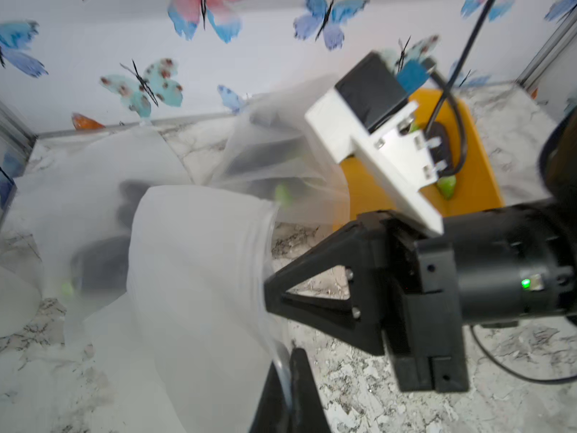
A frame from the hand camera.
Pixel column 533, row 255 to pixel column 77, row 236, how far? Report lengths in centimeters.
About 48.2 centimeters

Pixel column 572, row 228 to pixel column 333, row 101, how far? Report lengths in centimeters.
About 11.9 centimeters

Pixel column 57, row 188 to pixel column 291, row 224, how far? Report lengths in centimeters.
About 41.4 centimeters

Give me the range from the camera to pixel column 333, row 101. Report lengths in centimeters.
About 12.6 centimeters

